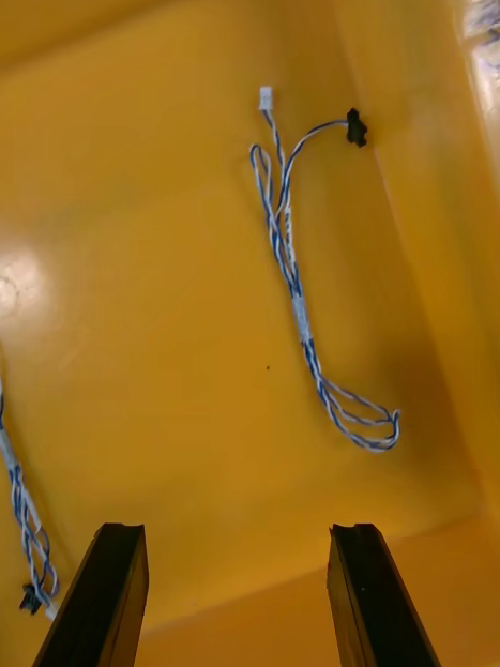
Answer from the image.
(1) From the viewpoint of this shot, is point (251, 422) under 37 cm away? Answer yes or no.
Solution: Yes
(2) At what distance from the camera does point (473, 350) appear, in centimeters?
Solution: ~17 cm
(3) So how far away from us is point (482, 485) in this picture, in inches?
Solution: ~8 in
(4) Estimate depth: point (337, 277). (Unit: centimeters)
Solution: ~19 cm
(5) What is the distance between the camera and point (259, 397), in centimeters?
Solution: ~20 cm
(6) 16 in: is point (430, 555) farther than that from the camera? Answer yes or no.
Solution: No
